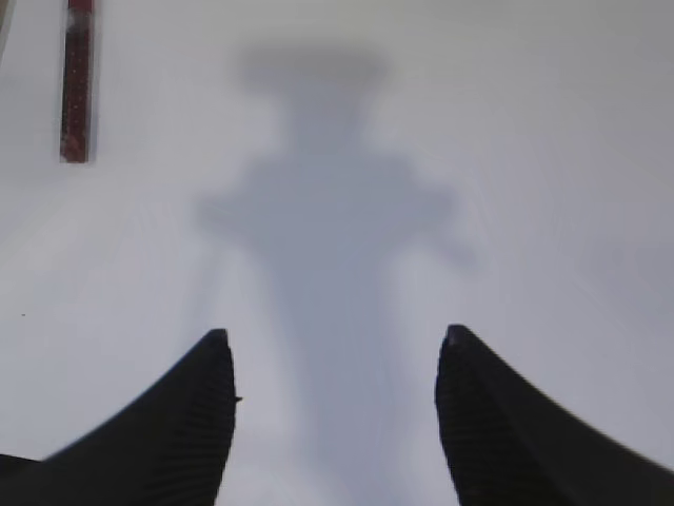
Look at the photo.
Q: distance between the spot at pixel (618, 482) and the spot at pixel (17, 221) (inches)? Number only.
13.9
need distance the spot at pixel (67, 385) to the spot at pixel (308, 256)
Measure in inches. Number only.
6.5
Determine the distance from the spot at pixel (112, 488) to the spot at pixel (412, 489). Measure in inches. Number only.
12.4
Distance of the spot at pixel (308, 256) from the lens (inches)? Number only.
13.5
I need to know which is nearer the camera, the spot at pixel (112, 488) or the spot at pixel (412, 489).
spot at pixel (112, 488)
